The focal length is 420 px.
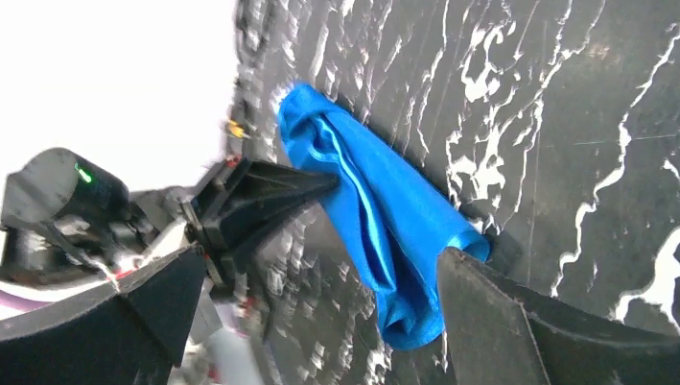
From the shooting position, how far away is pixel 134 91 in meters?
0.700

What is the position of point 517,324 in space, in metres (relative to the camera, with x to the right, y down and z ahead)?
(0.036, 0.027, 0.083)

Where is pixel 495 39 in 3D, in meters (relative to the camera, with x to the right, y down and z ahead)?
(0.086, -0.084, 0.232)

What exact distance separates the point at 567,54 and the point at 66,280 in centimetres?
39.8

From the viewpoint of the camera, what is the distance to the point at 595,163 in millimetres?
179

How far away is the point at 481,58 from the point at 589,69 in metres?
0.067

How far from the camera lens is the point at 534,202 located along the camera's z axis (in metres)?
0.204

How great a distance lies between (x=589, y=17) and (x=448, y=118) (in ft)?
0.306

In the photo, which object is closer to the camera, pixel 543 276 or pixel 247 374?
pixel 543 276

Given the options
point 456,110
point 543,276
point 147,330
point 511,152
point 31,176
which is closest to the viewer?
point 147,330

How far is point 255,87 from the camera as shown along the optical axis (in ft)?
2.115

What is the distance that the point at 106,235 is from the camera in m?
0.317

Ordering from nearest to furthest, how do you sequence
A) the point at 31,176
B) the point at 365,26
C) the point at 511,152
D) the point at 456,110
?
1. the point at 511,152
2. the point at 456,110
3. the point at 31,176
4. the point at 365,26

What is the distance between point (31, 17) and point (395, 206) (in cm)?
64.0

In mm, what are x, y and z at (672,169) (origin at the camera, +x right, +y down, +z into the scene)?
(124, -9, 153)

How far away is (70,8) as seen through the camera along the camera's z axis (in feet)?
2.015

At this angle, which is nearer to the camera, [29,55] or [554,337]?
[554,337]

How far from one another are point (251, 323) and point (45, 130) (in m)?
0.461

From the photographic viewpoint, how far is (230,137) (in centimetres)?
75.3

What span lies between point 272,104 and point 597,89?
0.444 meters

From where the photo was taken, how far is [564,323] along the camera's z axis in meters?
0.074

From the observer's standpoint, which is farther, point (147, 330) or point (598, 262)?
point (598, 262)

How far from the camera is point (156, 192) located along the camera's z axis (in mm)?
345
